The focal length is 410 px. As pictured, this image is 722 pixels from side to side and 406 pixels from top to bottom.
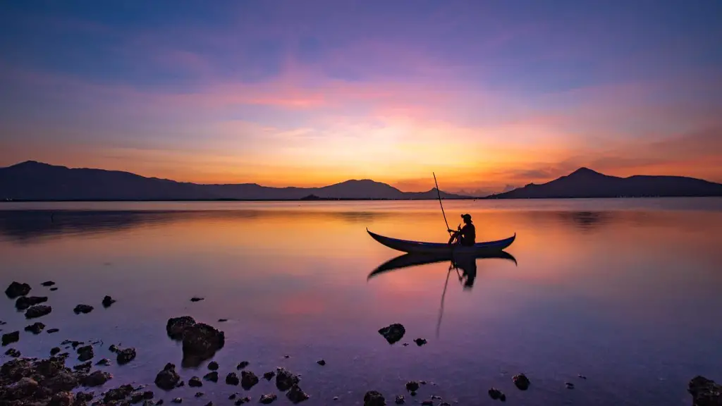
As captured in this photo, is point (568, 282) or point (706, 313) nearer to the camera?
point (706, 313)

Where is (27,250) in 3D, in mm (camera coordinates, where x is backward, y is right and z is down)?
(-29781, -24063, 3438)

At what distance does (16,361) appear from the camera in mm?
9133

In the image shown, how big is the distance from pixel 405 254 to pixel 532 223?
37519 mm

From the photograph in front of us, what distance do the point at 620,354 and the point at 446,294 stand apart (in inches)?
296

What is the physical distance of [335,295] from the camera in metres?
16.9

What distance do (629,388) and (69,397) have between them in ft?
35.0

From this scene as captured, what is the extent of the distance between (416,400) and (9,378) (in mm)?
8138

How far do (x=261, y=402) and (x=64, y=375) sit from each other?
4.20 m

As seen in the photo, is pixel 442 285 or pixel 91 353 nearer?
pixel 91 353

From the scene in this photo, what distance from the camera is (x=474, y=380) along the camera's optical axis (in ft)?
28.5

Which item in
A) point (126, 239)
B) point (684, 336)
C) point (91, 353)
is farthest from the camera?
point (126, 239)

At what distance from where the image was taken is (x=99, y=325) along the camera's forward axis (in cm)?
1227

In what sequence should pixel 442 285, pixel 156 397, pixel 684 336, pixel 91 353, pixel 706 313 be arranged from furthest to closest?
pixel 442 285 > pixel 706 313 > pixel 684 336 > pixel 91 353 > pixel 156 397

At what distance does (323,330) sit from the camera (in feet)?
39.5

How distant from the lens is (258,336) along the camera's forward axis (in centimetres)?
1148

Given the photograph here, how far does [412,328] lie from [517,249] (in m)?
21.5

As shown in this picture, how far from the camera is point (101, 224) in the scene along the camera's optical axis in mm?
56406

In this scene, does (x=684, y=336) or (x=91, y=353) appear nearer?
(x=91, y=353)

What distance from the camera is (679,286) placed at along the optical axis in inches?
725

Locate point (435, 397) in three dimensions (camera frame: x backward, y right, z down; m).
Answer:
(-7.93, 1.43, 3.73)

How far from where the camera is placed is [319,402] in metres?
7.71

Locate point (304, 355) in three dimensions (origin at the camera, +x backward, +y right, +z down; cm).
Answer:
(-1005, -137, 372)
